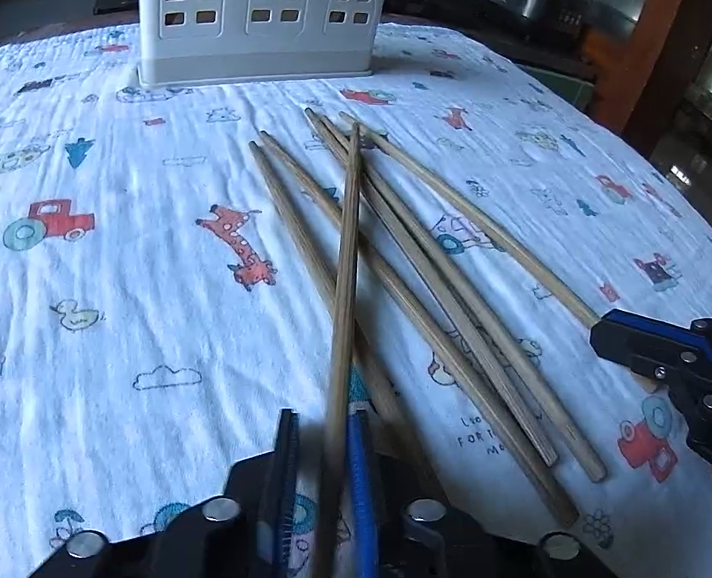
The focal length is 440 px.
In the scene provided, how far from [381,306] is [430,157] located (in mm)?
130

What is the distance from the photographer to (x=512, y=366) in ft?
0.522

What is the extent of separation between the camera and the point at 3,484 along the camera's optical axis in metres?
0.090

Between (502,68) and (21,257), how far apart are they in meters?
0.551

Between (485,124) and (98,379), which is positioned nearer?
(98,379)

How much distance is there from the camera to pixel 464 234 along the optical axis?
0.690 feet

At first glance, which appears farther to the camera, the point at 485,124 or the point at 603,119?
the point at 603,119

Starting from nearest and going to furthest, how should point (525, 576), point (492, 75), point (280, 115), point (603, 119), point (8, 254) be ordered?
1. point (525, 576)
2. point (8, 254)
3. point (280, 115)
4. point (492, 75)
5. point (603, 119)

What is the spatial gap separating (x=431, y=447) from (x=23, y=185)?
22.5 centimetres

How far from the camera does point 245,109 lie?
0.262m

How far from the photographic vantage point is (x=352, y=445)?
10.4 cm

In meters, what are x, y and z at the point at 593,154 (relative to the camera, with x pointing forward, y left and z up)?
(0.348, -0.216, 0.123)

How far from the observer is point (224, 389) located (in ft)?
0.431

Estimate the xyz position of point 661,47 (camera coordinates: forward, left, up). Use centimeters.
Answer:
(76.6, -74.8, 59.0)

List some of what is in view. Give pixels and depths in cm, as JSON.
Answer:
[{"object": "chopstick", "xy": [344, 308], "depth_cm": 15.6}]

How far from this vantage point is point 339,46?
317mm

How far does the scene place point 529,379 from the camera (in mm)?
153

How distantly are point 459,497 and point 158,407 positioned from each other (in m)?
0.096
